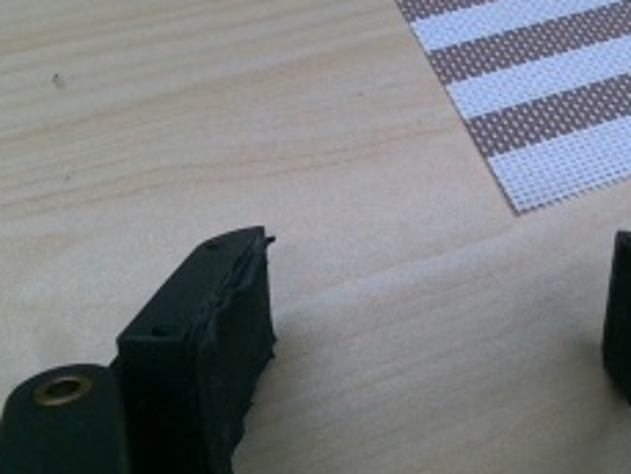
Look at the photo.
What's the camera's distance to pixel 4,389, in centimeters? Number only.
11.1
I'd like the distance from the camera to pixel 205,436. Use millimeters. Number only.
69
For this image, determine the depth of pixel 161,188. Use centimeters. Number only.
13.0
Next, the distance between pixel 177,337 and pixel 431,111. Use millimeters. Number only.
87
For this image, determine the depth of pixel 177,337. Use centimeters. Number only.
6.7
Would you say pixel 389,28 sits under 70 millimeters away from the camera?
No.
